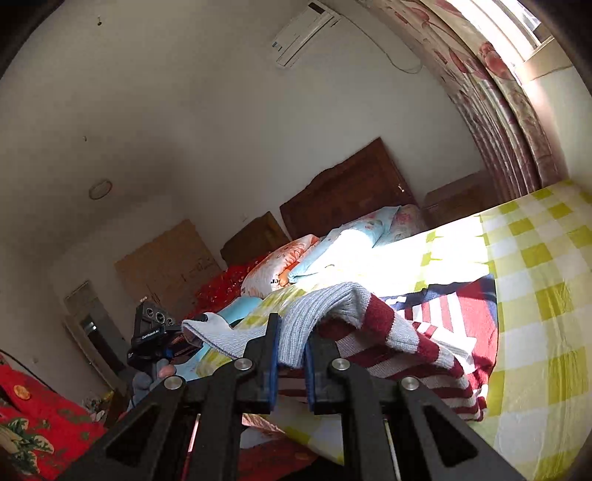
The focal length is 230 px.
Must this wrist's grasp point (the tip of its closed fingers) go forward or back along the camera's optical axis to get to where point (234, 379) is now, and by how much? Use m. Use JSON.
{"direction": "back", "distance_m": 0.061}

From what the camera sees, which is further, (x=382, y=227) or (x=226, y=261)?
(x=226, y=261)

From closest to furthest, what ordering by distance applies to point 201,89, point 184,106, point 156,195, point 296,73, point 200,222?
point 296,73 → point 201,89 → point 184,106 → point 156,195 → point 200,222

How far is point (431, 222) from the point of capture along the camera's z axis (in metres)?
1.425

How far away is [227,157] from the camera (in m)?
2.798

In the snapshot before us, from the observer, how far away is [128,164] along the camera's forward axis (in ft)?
9.427

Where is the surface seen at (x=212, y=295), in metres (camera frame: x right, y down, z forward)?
(-0.952, 0.472, 2.644)

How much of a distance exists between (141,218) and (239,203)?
1974 millimetres

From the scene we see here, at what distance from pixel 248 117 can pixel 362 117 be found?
4.404ft

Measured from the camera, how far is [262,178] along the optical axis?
104.55 inches

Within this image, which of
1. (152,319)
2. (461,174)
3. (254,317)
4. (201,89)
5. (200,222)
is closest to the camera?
(152,319)

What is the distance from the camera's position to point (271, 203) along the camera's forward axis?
277.6cm

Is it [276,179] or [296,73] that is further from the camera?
[276,179]

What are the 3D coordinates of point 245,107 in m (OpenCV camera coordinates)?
(-0.527, -1.726, 2.201)

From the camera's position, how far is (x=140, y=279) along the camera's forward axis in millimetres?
3227

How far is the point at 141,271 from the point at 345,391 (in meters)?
4.112

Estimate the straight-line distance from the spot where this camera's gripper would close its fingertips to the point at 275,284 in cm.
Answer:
141.3

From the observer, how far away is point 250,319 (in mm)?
859

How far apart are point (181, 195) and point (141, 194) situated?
0.804 m

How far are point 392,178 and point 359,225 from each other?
0.652 meters

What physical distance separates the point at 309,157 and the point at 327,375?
232.3cm

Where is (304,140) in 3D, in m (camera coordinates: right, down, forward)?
(0.138, -1.164, 2.075)

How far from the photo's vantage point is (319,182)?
2.163 meters

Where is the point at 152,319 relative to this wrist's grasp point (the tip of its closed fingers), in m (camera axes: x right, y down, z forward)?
(-0.205, 0.056, 0.152)

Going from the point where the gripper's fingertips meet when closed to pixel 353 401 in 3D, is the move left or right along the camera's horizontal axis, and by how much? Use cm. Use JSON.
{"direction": "right", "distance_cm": 1.8}

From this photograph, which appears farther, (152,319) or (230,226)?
(230,226)

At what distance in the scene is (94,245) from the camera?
2.993m
